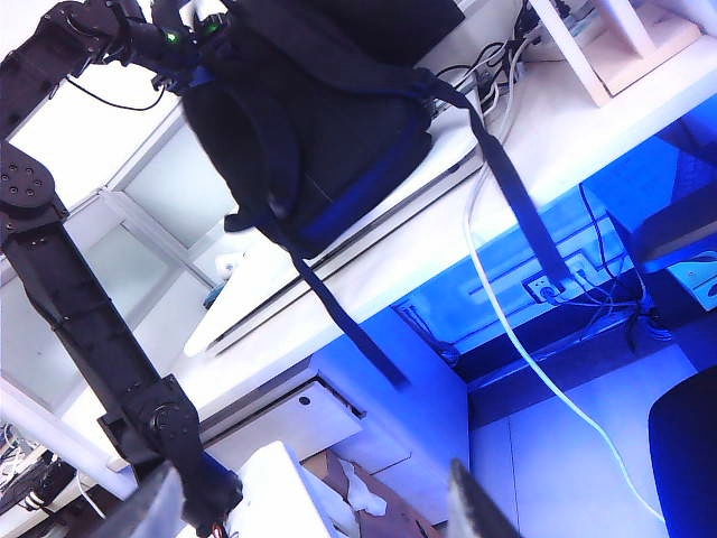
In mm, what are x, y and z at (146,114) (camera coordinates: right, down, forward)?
(-560, -390, 1311)

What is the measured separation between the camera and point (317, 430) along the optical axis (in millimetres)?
1037

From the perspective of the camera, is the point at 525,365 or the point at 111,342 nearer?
the point at 111,342

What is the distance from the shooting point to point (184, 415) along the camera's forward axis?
521 mm

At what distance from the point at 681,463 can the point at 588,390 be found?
2.480 feet

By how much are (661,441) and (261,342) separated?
615 millimetres

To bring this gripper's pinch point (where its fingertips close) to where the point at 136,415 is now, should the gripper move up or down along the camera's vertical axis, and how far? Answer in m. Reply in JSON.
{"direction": "down", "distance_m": 0.108}

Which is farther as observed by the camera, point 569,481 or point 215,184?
point 215,184

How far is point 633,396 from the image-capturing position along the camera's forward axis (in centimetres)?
115.2

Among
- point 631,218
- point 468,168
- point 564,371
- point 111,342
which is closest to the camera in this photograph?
point 111,342

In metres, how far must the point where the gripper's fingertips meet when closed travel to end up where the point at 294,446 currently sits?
1.033

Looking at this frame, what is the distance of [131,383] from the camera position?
1.677ft

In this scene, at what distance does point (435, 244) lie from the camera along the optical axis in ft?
2.240

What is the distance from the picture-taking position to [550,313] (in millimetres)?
1414

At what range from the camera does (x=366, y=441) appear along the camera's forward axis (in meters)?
1.078

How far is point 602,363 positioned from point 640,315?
159 mm

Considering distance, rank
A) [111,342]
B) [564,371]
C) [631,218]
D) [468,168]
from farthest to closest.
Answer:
[564,371] → [631,218] → [468,168] → [111,342]

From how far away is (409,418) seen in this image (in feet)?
3.751

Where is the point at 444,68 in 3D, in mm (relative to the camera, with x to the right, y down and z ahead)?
(169, -424, 1091)

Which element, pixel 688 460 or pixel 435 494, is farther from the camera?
pixel 435 494

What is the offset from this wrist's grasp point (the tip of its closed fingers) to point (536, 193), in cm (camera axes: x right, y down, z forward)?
(21.0, -12.4, 50.6)

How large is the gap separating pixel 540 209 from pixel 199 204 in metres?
1.089

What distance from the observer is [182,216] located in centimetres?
148.5

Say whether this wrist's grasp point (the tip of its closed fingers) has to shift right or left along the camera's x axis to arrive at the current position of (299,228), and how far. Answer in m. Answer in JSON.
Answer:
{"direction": "left", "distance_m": 0.096}

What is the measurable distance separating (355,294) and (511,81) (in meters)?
0.458

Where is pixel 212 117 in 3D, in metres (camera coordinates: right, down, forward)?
(-0.242, -0.239, 0.812)

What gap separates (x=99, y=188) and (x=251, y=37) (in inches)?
35.39
